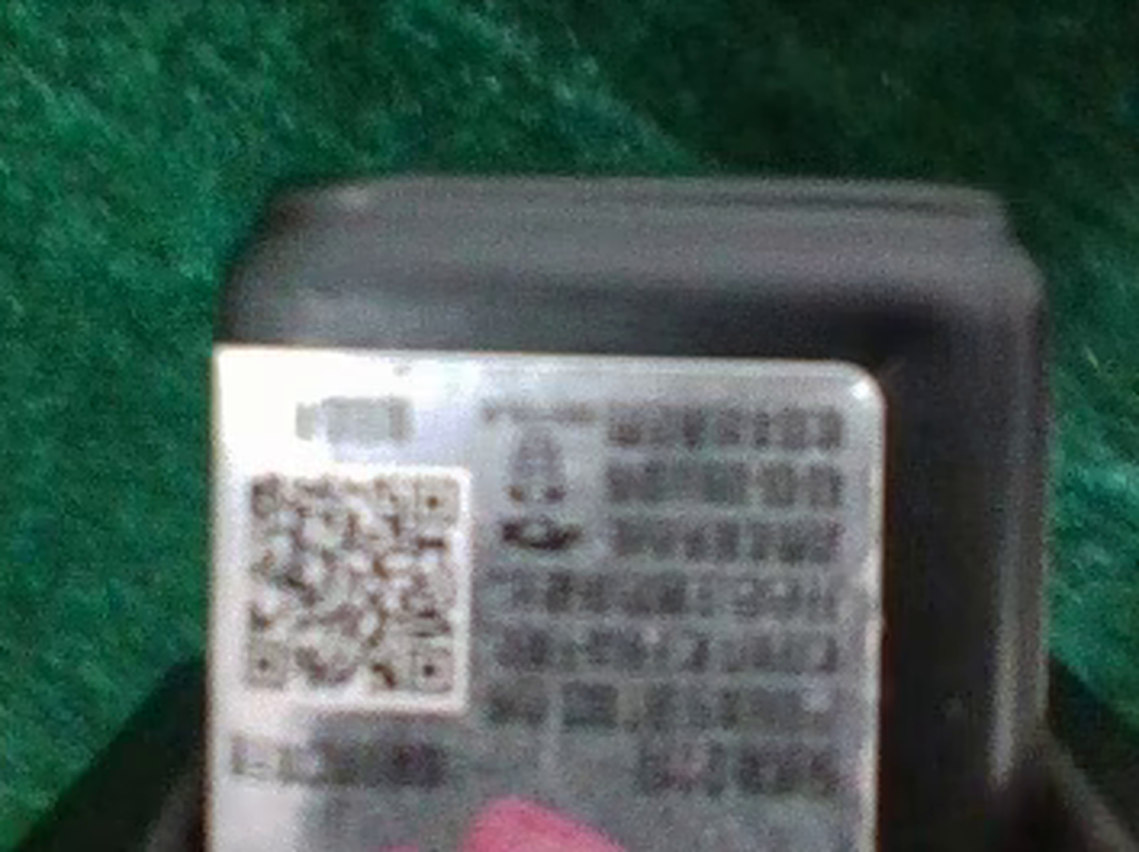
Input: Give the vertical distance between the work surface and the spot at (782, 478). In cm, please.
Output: 13.4cm
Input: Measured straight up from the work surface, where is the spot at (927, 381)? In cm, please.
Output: 13.4cm
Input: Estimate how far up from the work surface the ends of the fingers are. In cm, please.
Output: 10.3cm
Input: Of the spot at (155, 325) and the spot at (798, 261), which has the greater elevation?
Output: the spot at (798, 261)
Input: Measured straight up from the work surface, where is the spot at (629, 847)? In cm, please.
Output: 13.5cm
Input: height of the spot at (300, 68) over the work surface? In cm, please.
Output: 0.0cm
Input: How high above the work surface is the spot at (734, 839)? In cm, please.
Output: 13.6cm
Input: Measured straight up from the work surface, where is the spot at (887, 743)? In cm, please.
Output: 13.5cm
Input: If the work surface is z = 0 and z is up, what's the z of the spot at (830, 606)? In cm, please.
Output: 13.5cm
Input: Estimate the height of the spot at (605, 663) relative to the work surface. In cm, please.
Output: 13.4cm
